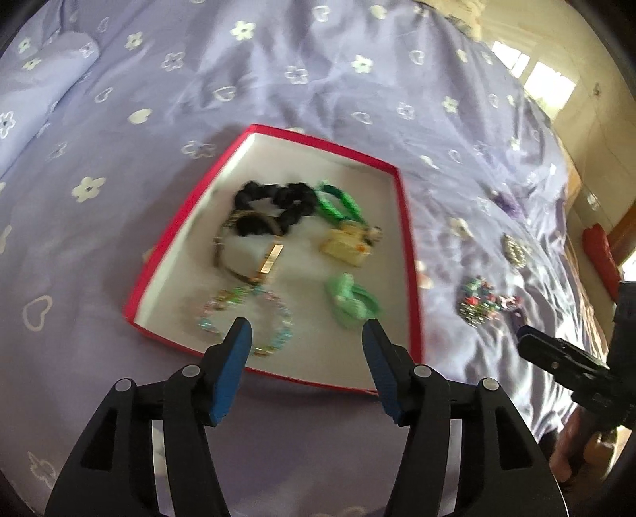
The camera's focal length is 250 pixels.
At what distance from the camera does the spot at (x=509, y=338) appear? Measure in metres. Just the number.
0.219
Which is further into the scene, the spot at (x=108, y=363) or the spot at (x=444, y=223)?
spot at (x=444, y=223)
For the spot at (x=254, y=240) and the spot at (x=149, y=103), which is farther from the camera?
spot at (x=149, y=103)
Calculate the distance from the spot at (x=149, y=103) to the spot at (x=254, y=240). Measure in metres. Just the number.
0.314
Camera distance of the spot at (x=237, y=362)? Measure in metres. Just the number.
0.092
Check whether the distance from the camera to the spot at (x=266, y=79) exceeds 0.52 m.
no
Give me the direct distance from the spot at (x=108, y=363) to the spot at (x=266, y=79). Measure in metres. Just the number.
0.452
